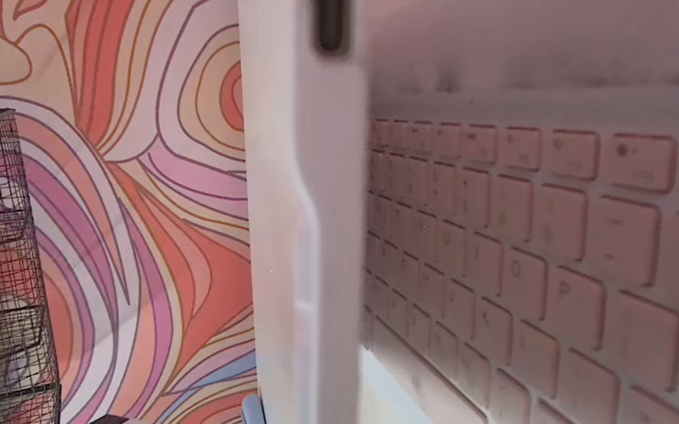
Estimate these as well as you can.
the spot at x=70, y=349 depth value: 69.8 centimetres
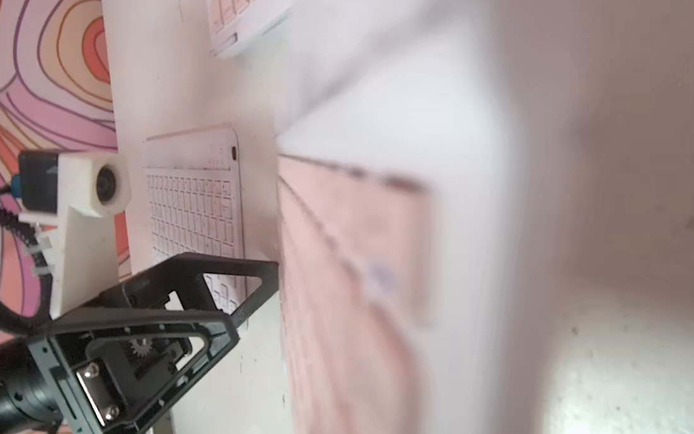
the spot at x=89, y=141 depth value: 62.6 centimetres
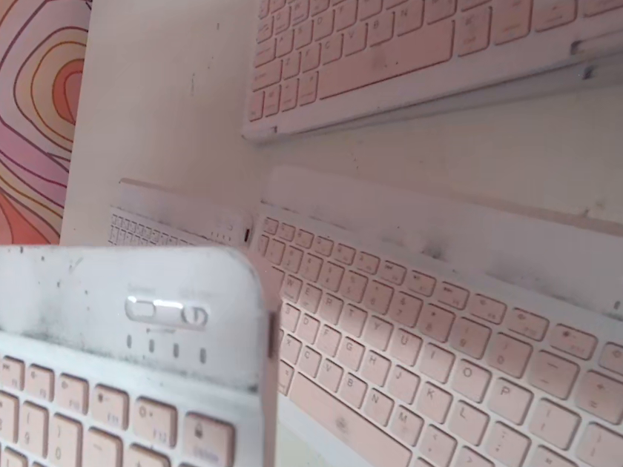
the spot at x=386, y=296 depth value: 29.8 centimetres
